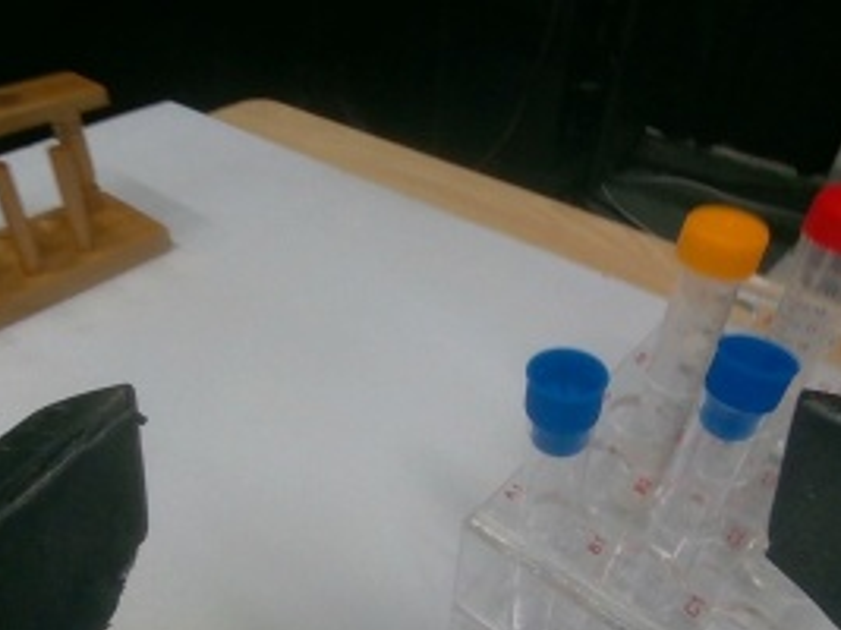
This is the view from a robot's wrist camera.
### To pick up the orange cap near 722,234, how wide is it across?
20 mm

